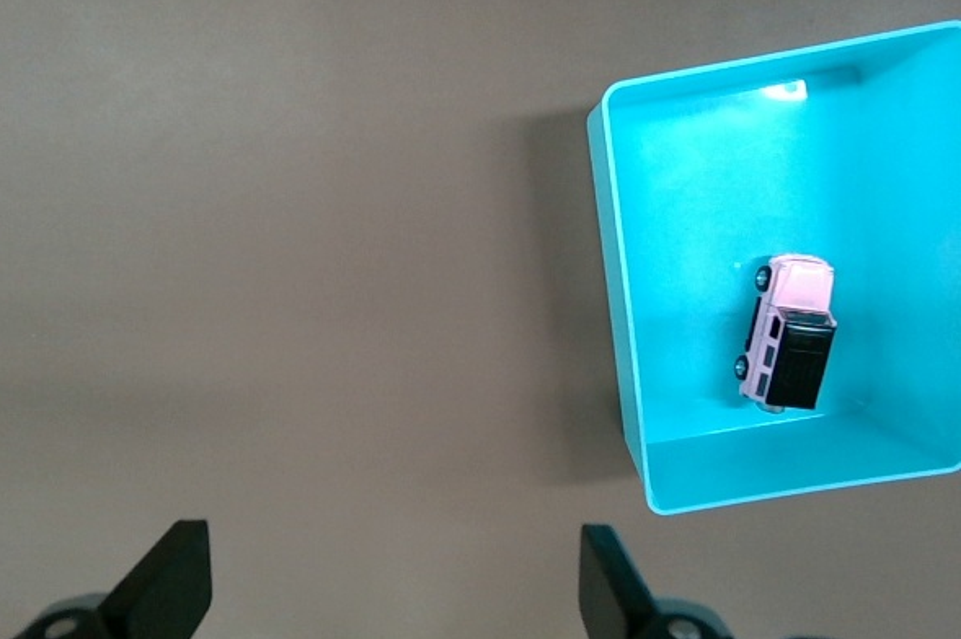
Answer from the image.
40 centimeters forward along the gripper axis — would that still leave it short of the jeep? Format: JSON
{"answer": false}
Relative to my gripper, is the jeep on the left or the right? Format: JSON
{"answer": "right"}
